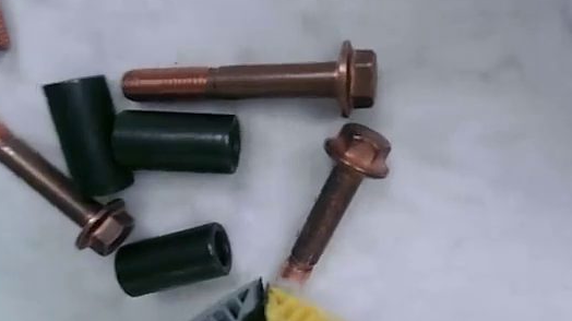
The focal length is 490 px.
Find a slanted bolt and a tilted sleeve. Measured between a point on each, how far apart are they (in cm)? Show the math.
Slanted bolt: pixel (43, 176), depth: about 15.1 cm
Tilted sleeve: pixel (86, 132), depth: about 13.9 cm
Difference in the image plane: about 2.1 cm
Depth difference = 15.1 - 13.9 = 1.2 cm
Total distance = sqrt(difference in the image plane^2 + depth difference^2) = sqrt(2.1^2 + 1.2^2) = 2.4 cm
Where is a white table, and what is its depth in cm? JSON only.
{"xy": [517, 154], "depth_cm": 14.9}
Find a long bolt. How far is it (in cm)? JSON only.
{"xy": [239, 80], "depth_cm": 13.4}
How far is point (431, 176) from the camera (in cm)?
15.3
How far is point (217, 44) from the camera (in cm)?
14.4
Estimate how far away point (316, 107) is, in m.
0.15
